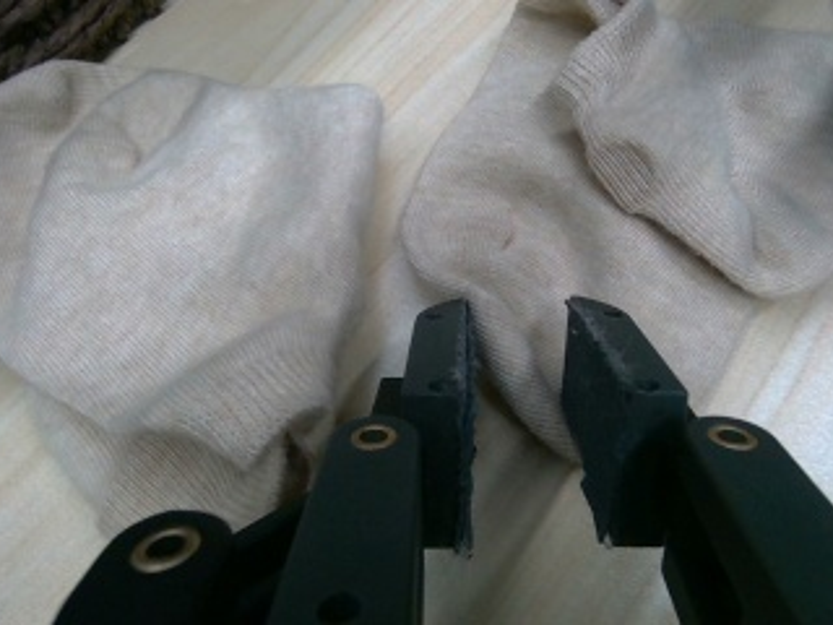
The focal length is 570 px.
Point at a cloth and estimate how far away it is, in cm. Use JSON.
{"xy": [657, 167], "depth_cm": 10.3}
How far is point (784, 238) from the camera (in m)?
0.118
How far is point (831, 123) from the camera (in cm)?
12.4
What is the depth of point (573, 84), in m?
0.105
